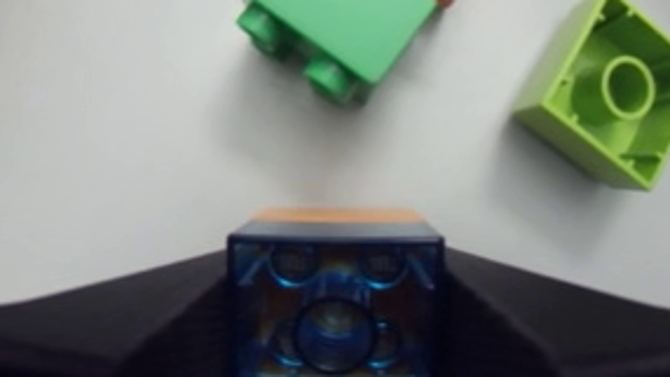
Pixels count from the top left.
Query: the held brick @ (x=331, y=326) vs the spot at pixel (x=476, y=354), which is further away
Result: The held brick @ (x=331, y=326).
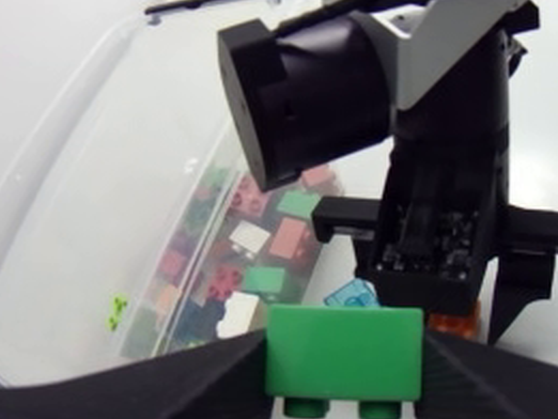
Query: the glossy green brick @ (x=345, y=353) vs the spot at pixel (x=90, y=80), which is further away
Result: The spot at pixel (x=90, y=80).
